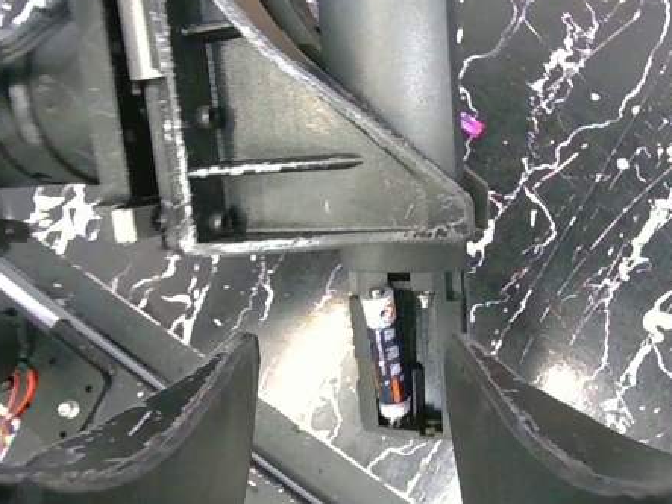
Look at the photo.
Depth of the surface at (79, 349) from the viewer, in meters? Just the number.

0.463

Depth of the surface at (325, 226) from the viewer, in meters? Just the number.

0.172

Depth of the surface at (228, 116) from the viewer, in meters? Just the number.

0.176

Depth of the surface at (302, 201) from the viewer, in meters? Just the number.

0.173

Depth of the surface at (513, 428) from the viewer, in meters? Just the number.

0.085

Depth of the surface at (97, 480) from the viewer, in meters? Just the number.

0.062

